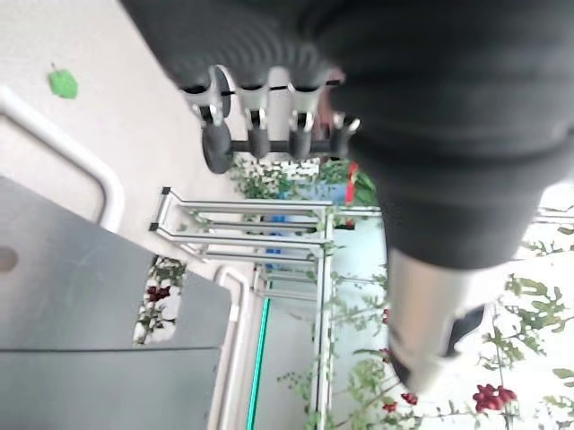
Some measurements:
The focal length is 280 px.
Tell which is farther away: the surface at x=107, y=387 or the surface at x=173, y=224.
[1] the surface at x=107, y=387 [2] the surface at x=173, y=224
[2]
Tell me the distance from the camera to the surface at x=262, y=135.
[1] 10.1 centimetres [2] 29.7 centimetres [3] 17.3 centimetres
[3]
Please verify whether the lens is less than 100 centimetres from the surface at x=156, y=305.
[1] Yes [2] No
[1]
How far does the camera sit from the surface at x=299, y=157?
[1] 20.5 centimetres [2] 13.4 centimetres
[1]
Estimate the distance from the camera to the surface at x=71, y=279.
[1] 30.6 centimetres [2] 14.3 centimetres
[1]
